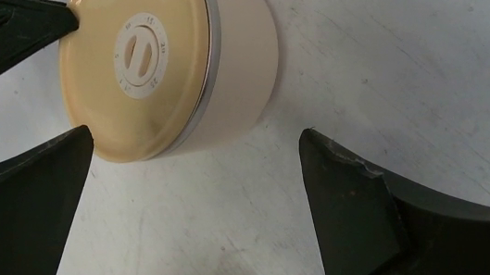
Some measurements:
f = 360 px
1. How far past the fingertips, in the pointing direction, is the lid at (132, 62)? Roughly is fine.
5 cm.
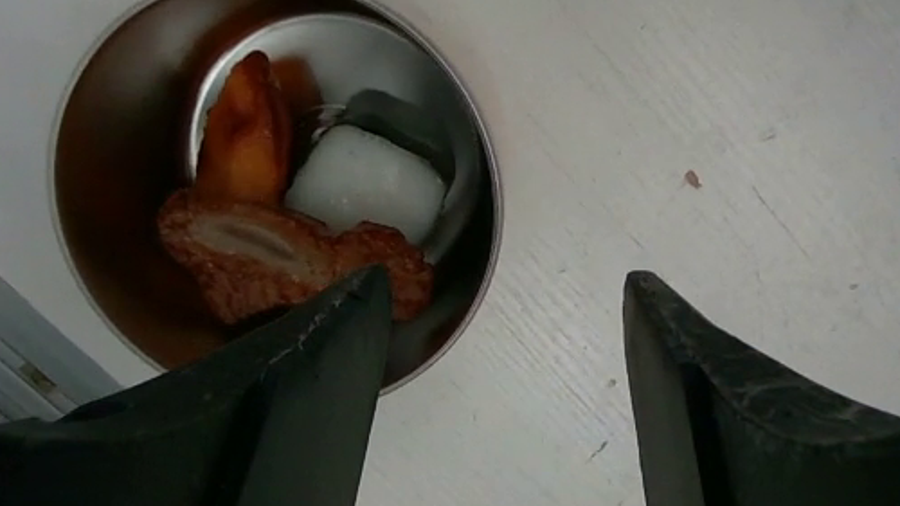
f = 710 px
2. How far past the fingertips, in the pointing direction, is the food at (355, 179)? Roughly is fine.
5 cm.
